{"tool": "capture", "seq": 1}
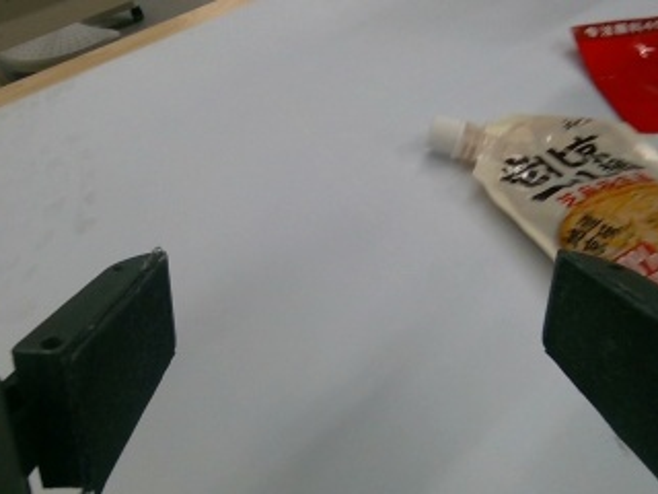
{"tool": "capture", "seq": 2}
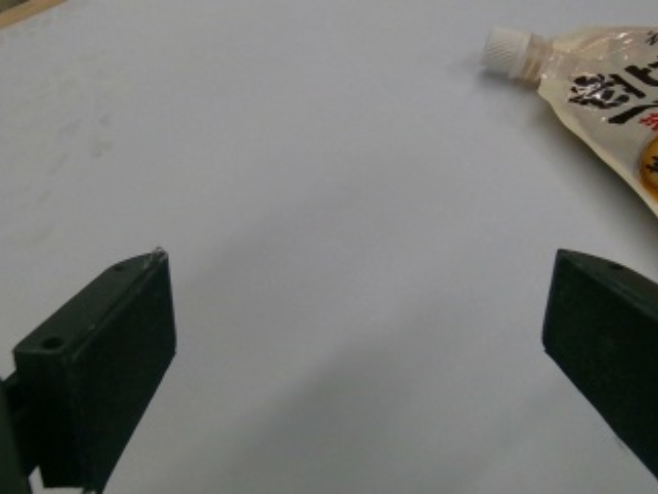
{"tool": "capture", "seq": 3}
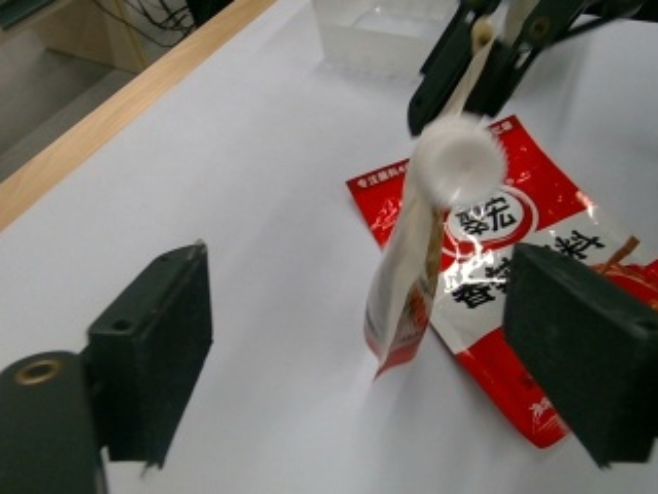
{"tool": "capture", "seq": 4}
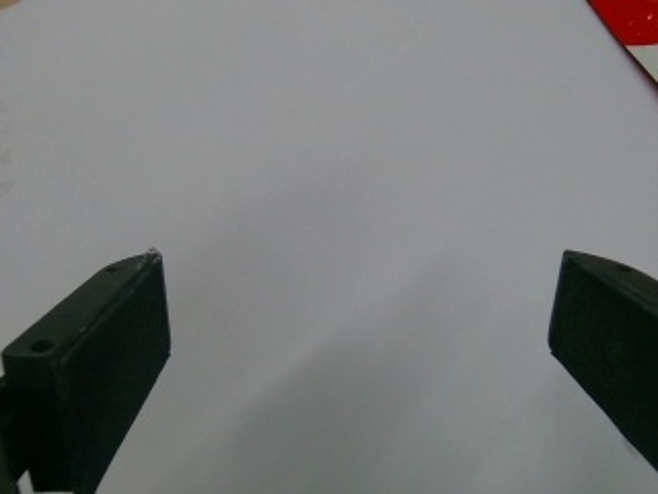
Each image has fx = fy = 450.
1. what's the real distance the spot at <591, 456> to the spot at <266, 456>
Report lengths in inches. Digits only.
3.5
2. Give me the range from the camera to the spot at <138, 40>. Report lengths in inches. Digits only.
10.5
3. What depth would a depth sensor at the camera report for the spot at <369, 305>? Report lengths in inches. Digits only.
6.1
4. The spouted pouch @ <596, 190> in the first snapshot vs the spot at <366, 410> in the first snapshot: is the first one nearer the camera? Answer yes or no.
No
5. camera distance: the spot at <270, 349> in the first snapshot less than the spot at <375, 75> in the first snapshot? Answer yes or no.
Yes
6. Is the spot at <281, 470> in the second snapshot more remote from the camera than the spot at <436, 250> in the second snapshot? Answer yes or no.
No
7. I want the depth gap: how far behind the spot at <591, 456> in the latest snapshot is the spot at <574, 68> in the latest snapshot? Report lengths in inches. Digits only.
3.5
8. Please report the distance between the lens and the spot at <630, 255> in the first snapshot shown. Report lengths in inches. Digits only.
6.8
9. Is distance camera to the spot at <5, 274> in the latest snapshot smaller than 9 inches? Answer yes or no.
Yes
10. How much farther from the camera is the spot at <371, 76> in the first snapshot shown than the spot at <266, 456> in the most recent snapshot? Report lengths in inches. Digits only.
6.9
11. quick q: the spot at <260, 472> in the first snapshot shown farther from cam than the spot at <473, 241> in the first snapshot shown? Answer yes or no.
No
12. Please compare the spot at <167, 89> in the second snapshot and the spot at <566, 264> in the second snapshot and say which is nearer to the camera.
spot at <566, 264> in the second snapshot
